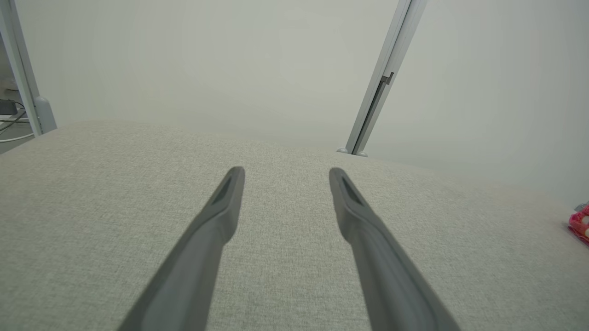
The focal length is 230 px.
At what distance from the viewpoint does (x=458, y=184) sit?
0.424 meters

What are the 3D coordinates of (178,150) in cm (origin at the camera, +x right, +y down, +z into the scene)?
(-17.6, -1.0, 33.9)

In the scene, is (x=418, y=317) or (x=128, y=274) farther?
(x=128, y=274)

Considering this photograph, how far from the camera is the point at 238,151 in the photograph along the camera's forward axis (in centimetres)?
37.3

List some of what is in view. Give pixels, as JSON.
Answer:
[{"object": "garment", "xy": [581, 225]}]

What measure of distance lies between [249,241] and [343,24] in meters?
0.586

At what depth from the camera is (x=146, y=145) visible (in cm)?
33.6

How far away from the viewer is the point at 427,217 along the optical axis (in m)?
0.304

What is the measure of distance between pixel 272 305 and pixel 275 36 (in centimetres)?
60.7

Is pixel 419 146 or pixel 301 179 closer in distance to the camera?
pixel 301 179

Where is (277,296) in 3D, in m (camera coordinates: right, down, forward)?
(-0.014, 0.113, 0.180)

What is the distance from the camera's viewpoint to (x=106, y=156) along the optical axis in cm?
29.5

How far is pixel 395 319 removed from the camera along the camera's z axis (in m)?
0.050

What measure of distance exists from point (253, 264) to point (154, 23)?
0.671m

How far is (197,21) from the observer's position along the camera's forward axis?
0.575 meters

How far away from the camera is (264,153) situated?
0.384 meters

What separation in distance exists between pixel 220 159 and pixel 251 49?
15.88 inches
